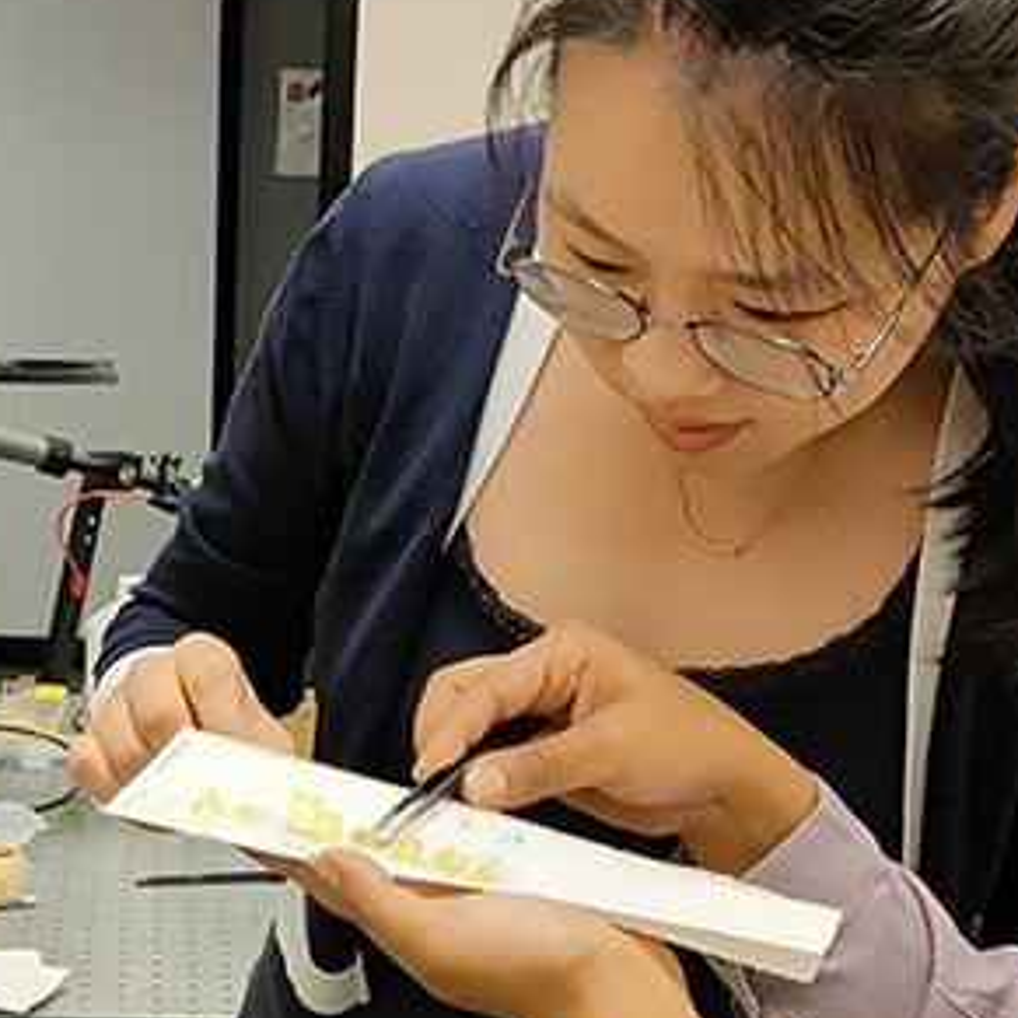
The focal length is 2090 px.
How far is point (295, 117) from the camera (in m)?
5.031
